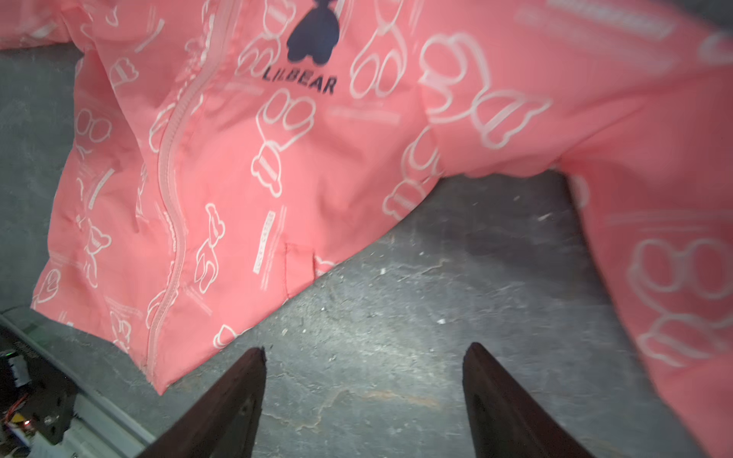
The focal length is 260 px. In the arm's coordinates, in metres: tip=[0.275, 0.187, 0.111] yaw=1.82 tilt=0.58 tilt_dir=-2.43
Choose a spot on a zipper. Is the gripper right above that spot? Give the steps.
Zipper: at (225, 20)
Where the gripper would land: (401, 302)
Offset right in the image ≈ -0.149 m
Offset up in the image ≈ 0.224 m
Image right, in the arm's axes = (cos(yaw), sin(yaw)) = (cos(1.82), sin(1.82)) = (-0.247, 0.969)
Image up, in the arm's axes = (-sin(yaw), cos(yaw)) = (-0.969, -0.247)
Move = offset right · image right + offset up · image up = -0.149 · (-0.247, 0.969) + 0.224 · (-0.969, -0.247) = (-0.180, -0.200) m
Target = tip + move = (0.275, 0.187) + (-0.180, -0.200) = (0.095, -0.013) m
Distance to move = √((-0.180)² + (-0.200)²) = 0.269 m
Lined up (within 0.02 m)? 0.269 ≥ 0.02, so no
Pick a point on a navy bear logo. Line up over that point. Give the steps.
Navy bear logo: at (314, 37)
Where the gripper would land: (401, 302)
Offset right in the image ≈ -0.056 m
Offset up in the image ≈ 0.179 m
Image right, in the arm's axes = (cos(yaw), sin(yaw)) = (cos(1.82), sin(1.82)) = (-0.247, 0.969)
Image up, in the arm's axes = (-sin(yaw), cos(yaw)) = (-0.969, -0.247)
Move = offset right · image right + offset up · image up = -0.056 · (-0.247, 0.969) + 0.179 · (-0.969, -0.247) = (-0.160, -0.098) m
Target = tip + move = (0.275, 0.187) + (-0.160, -0.098) = (0.115, 0.089) m
Distance to move = √((-0.160)² + (-0.098)²) = 0.188 m
Lined up to begin with (within 0.02 m)? 0.188 ≥ 0.02, so no
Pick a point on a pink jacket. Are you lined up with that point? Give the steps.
Pink jacket: at (273, 123)
Where the gripper would land: (401, 302)
Offset right in the image ≈ -0.079 m
Offset up in the image ≈ 0.118 m
Image right, in the arm's axes = (cos(yaw), sin(yaw)) = (cos(1.82), sin(1.82)) = (-0.247, 0.969)
Image up, in the arm's axes = (-sin(yaw), cos(yaw)) = (-0.969, -0.247)
Move = offset right · image right + offset up · image up = -0.079 · (-0.247, 0.969) + 0.118 · (-0.969, -0.247) = (-0.095, -0.106) m
Target = tip + move = (0.275, 0.187) + (-0.095, -0.106) = (0.180, 0.081) m
Distance to move = √((-0.095)² + (-0.106)²) = 0.142 m
Lined up (within 0.02 m)? 0.142 ≥ 0.02, so no
